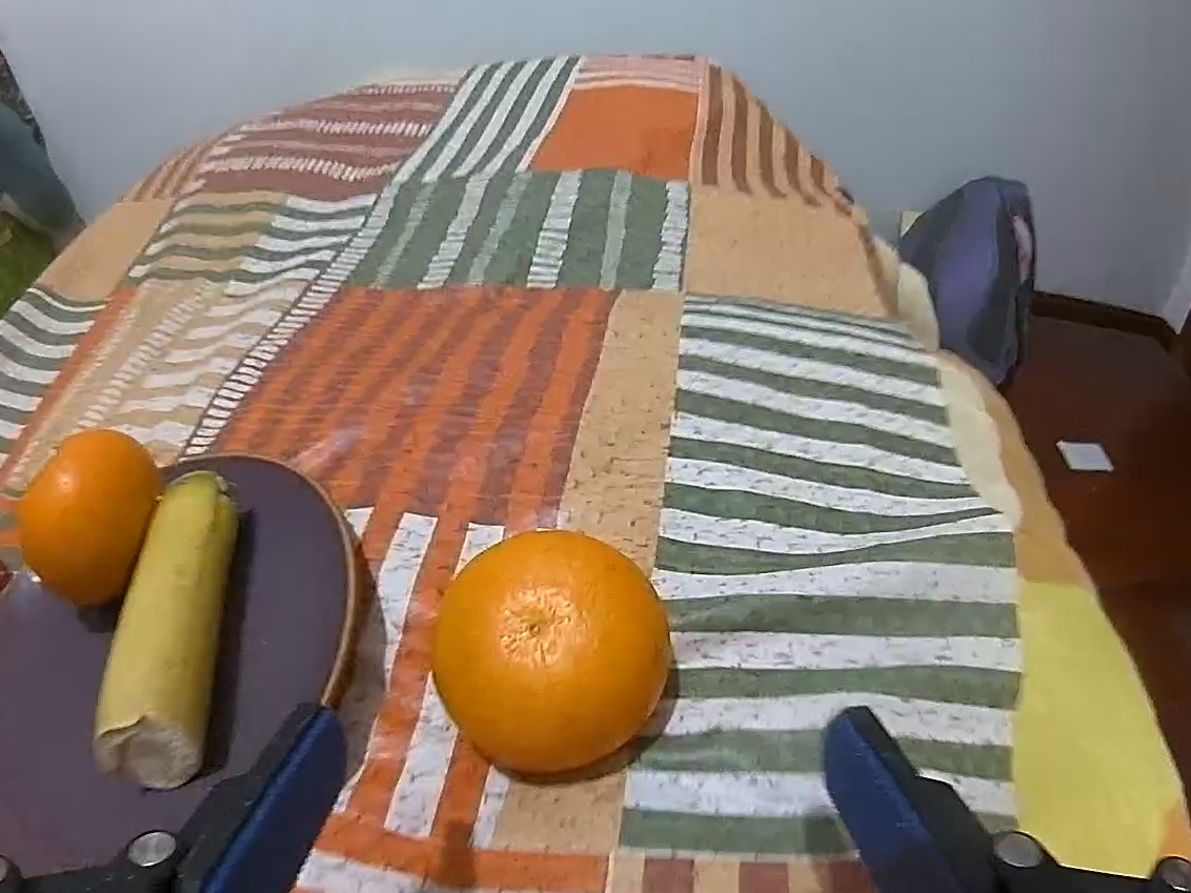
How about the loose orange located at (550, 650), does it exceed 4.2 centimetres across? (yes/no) Yes
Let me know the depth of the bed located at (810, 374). About 26.8 centimetres
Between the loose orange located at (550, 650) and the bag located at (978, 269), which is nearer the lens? The loose orange
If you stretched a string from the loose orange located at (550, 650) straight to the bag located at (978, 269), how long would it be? About 127.5 centimetres
